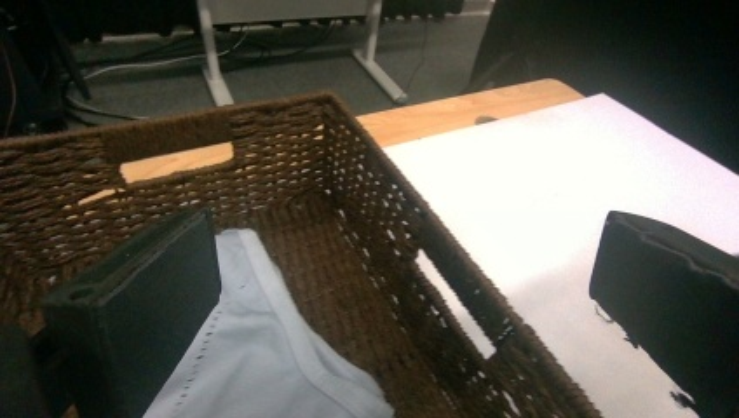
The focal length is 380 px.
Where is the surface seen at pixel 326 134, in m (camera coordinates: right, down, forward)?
(-0.038, -0.067, 0.339)

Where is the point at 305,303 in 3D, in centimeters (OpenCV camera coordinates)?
(-5.2, 7.6, 30.7)

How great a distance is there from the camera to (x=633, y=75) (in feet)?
3.546

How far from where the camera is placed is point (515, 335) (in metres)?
0.192

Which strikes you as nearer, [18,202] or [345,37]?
[18,202]

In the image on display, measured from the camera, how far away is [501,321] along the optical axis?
0.198 m

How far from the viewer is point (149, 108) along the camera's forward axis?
1.482 meters

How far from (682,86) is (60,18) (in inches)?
89.92

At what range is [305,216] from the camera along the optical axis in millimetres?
368

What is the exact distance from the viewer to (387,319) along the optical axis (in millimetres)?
308

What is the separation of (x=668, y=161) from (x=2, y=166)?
72.3cm

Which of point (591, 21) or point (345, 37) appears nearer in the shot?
point (591, 21)

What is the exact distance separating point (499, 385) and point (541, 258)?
19.7 cm

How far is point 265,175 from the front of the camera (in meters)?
0.341

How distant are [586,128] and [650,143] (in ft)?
0.317

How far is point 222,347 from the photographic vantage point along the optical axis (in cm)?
21.9

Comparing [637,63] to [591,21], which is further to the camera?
[591,21]
